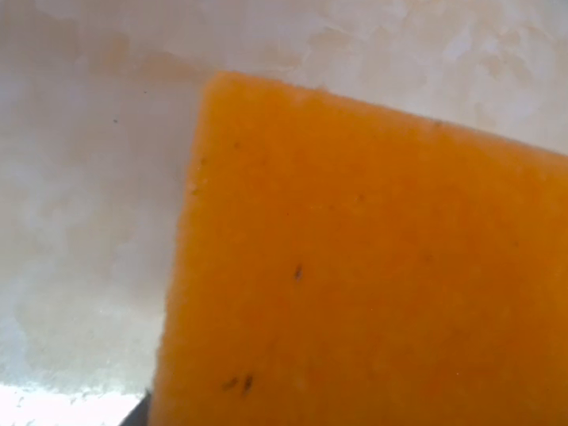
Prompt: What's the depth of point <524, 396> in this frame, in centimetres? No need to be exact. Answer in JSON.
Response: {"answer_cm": 7}

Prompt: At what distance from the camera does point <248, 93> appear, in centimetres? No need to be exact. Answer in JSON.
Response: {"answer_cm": 7}

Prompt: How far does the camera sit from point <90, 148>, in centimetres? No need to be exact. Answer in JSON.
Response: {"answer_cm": 16}

